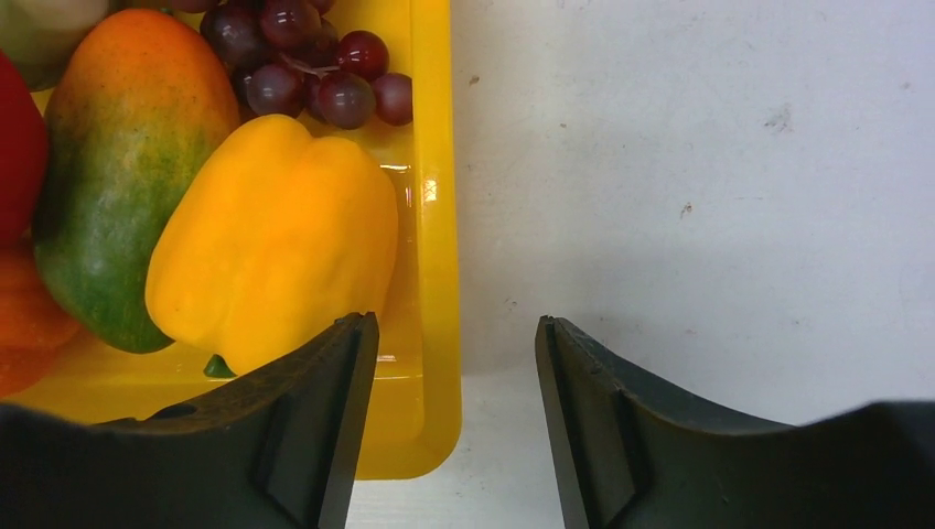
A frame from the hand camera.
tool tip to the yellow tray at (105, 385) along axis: 0.9cm
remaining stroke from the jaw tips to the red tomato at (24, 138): 3.1cm
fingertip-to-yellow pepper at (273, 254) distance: 5.8cm
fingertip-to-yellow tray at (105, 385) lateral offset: Left 15.1cm
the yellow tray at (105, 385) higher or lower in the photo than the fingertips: Lower
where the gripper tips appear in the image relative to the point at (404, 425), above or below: Above
